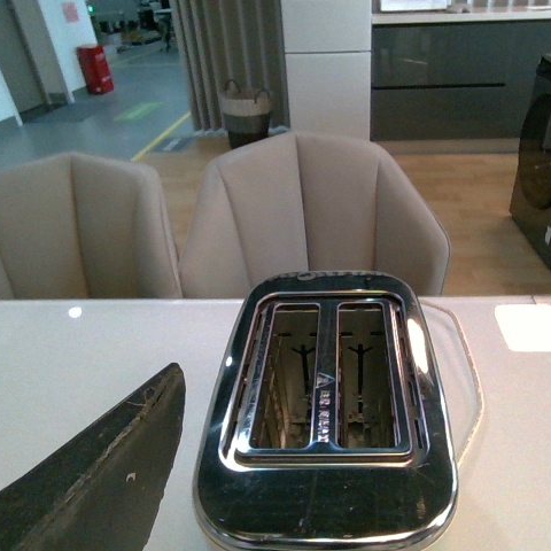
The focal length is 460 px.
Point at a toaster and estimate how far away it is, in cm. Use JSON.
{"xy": [321, 512], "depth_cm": 23.1}
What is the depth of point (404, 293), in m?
0.390
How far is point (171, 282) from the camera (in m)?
0.760
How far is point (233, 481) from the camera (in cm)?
24.8
